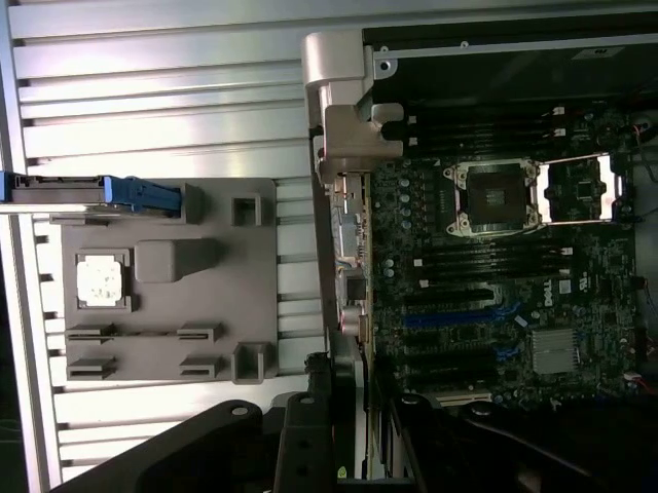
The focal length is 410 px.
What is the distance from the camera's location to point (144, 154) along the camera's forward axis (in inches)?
16.25

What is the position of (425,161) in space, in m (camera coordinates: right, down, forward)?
(0.096, -0.088, 0.397)

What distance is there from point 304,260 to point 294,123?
14.0cm

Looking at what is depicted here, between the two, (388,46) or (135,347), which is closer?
(388,46)

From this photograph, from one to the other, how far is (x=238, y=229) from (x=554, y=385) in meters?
0.362

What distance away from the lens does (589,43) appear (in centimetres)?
25.3

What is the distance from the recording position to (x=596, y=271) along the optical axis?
40.8 centimetres

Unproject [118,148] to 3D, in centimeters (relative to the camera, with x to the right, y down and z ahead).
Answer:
(-21.4, -10.6, 41.2)

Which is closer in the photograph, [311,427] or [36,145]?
[311,427]

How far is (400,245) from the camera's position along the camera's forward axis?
40.2cm

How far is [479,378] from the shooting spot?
40.9 cm

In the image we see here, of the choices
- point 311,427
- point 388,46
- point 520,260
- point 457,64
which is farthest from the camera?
point 520,260

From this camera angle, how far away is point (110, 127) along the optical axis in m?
0.411

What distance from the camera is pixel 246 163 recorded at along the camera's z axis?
1.357 ft

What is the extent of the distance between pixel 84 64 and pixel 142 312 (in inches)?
10.24

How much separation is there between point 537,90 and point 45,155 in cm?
48.6

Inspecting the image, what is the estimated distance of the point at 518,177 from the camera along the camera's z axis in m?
0.398

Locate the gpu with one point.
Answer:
(350, 239)
